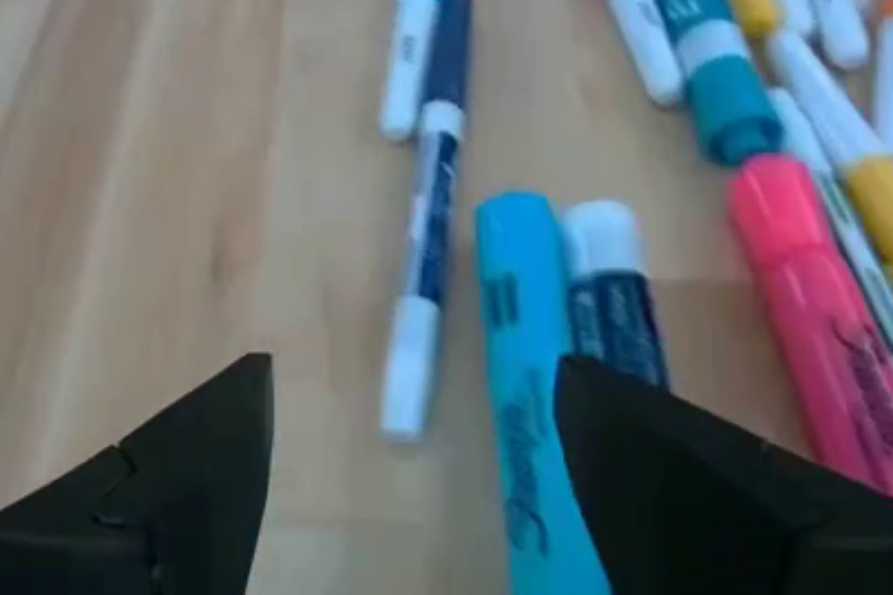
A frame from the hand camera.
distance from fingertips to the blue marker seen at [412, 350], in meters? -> About 0.044 meters.
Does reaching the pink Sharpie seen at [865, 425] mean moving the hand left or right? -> Right.
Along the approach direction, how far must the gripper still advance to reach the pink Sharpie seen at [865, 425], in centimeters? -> About 1.7 centimeters.
